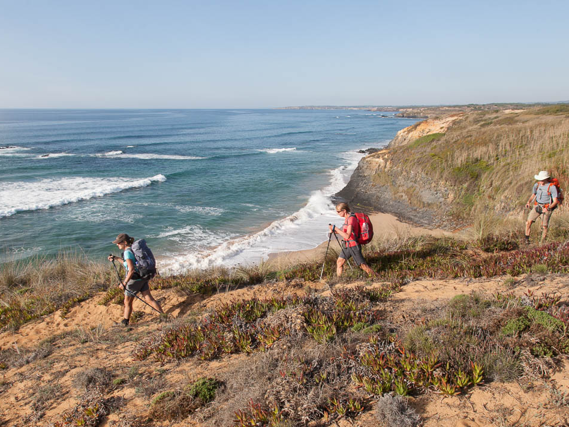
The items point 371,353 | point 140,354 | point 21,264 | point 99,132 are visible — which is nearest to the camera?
point 371,353

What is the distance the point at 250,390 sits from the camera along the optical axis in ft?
11.7

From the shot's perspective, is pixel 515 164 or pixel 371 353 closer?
pixel 371 353

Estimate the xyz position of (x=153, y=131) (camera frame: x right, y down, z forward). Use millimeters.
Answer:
(-25841, -16206, 66676)

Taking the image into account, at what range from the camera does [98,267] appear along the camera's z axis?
359 inches

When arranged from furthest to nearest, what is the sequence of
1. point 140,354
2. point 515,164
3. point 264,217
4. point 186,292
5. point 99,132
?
point 99,132 → point 264,217 → point 515,164 → point 186,292 → point 140,354

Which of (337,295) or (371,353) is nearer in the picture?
(371,353)

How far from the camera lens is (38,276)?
8.85 meters

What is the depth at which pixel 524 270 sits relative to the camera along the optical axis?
5.99m

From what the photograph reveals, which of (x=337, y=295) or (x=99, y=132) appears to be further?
(x=99, y=132)

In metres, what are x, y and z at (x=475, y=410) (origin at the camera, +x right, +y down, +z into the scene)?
(1.71, 1.77, 3.07)

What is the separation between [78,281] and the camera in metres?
8.42

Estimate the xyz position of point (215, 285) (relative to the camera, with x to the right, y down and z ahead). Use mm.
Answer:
(-1493, 1560, 7341)

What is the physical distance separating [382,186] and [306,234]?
22.2ft

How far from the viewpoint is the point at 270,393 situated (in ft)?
11.4

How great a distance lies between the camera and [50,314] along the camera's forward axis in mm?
7017

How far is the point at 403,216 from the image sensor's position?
56.6 feet

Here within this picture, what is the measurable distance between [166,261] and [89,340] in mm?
7814

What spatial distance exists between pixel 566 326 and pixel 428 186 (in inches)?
565

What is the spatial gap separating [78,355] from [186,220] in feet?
44.1

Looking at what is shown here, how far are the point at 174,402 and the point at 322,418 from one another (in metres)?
1.61

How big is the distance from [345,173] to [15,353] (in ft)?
86.3

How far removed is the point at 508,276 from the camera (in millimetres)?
5938
